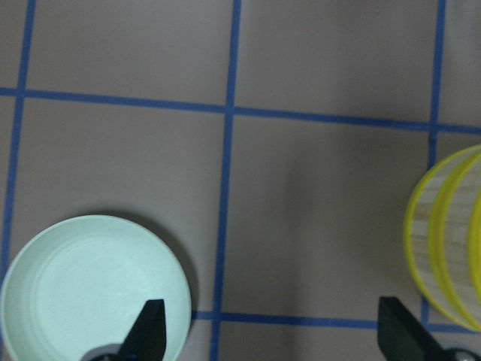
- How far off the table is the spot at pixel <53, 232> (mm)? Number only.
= 22
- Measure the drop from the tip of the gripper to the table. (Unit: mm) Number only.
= 244
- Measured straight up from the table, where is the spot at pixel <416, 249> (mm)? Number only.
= 22
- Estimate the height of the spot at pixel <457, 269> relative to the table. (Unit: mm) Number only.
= 88
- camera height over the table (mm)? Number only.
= 407
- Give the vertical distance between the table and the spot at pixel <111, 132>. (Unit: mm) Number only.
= 0
